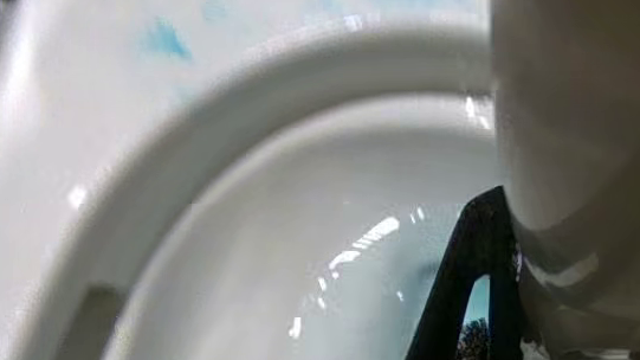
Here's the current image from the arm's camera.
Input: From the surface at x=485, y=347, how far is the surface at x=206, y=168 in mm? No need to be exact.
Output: 264 millimeters
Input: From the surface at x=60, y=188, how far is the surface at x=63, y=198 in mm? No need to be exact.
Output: 4 millimeters
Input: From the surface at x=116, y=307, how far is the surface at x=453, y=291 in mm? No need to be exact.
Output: 277 millimeters
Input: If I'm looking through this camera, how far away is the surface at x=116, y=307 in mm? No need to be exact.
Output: 353 millimeters
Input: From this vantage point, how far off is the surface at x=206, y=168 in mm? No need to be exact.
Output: 346 millimeters
